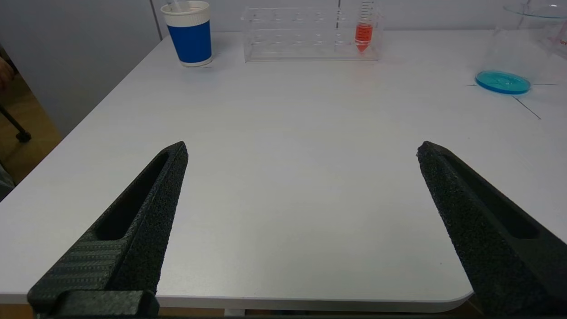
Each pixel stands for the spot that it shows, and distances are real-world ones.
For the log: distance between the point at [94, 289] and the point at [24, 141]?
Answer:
222.4 centimeters.
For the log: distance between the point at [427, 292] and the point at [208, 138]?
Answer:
27.1 centimeters.
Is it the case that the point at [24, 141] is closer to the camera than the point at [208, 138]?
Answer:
No.
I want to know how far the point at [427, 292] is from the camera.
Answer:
20.9 centimeters.
